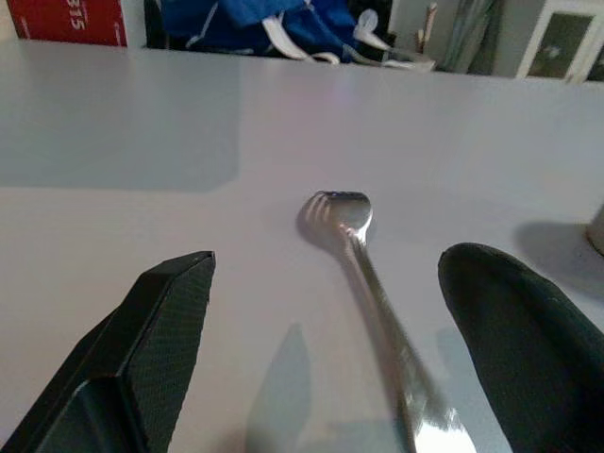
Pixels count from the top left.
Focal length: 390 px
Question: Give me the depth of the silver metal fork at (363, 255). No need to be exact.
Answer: 0.21 meters

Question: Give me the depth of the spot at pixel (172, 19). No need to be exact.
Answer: 0.71 meters

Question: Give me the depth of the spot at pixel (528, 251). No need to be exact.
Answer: 0.24 meters

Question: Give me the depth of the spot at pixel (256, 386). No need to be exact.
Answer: 0.14 meters

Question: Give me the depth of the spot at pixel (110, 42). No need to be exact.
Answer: 0.61 meters

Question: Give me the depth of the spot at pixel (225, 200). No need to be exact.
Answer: 0.25 meters

